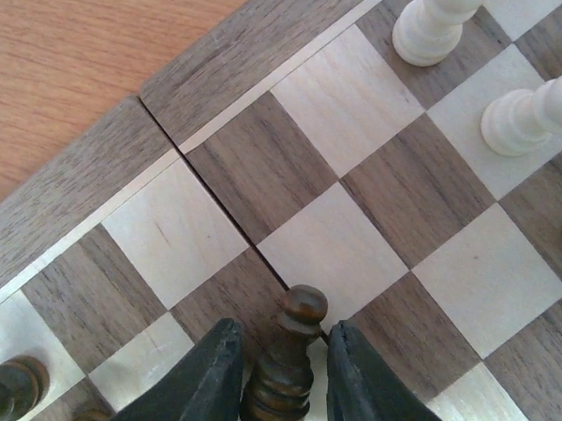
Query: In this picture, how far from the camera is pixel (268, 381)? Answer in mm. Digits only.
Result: 85
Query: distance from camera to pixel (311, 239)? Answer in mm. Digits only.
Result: 98
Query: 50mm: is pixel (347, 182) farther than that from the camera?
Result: Yes
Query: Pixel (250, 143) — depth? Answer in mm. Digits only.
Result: 99
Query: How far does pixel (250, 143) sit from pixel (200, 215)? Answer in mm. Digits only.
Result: 24
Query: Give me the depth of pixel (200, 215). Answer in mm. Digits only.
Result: 99
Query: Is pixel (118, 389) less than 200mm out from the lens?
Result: Yes
